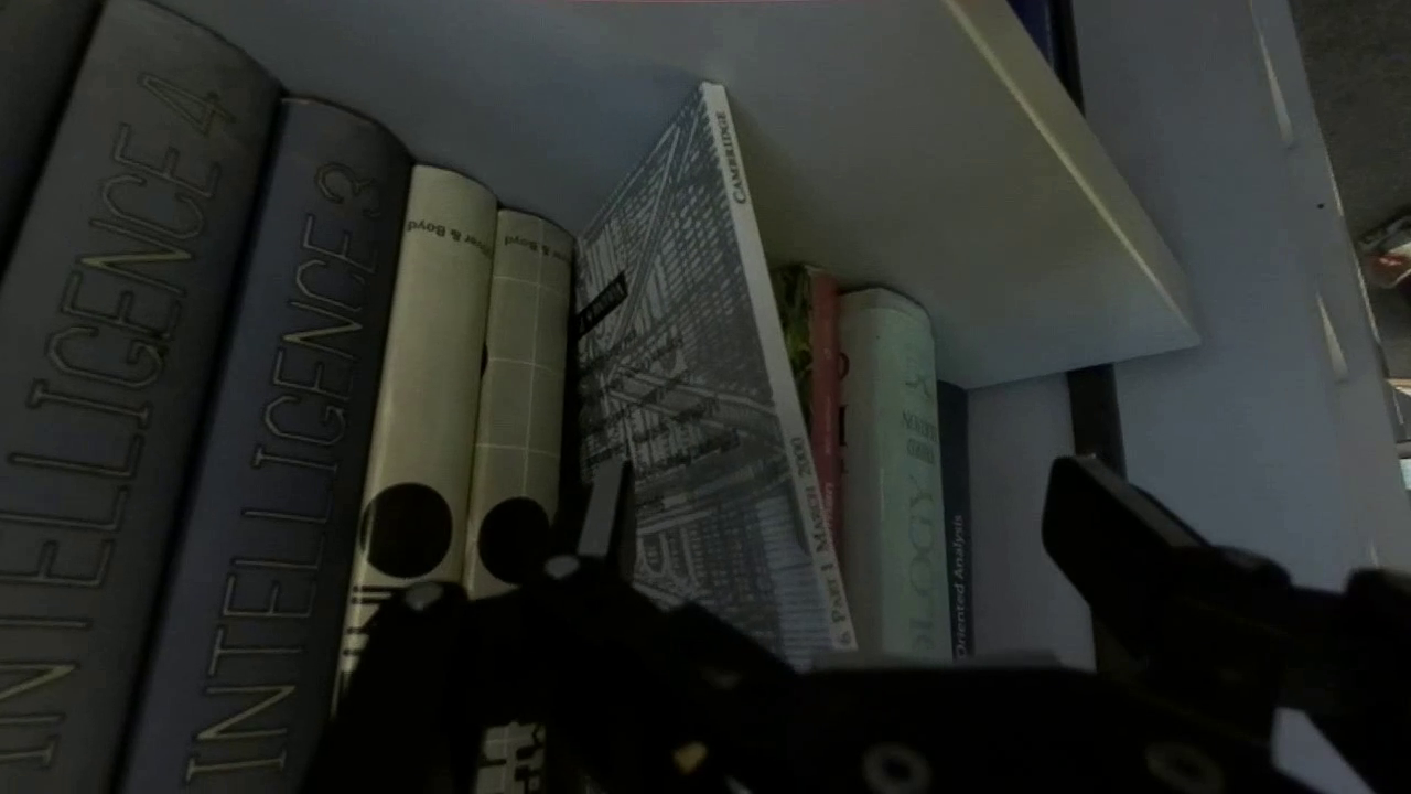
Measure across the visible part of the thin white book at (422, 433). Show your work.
Actual size ≈ 2.6 cm
Opposite edges: (374, 427), (474, 441)
Size in the image = sqrt((474 - 374)^2 + (441 - 427)^2) = 101 px
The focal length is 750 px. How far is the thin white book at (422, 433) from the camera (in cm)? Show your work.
Distance from the camera = focal length * actual size / size in the image = 750 * 2.6 / 101 = 19.3 cm
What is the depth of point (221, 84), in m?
0.174
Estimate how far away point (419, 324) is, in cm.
20.2
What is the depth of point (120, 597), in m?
0.147
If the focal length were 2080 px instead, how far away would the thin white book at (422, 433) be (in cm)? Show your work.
Distance from the camera = focal length * actual size / size in the image = 2080 * 2.6 / 101 = 53.5 cm
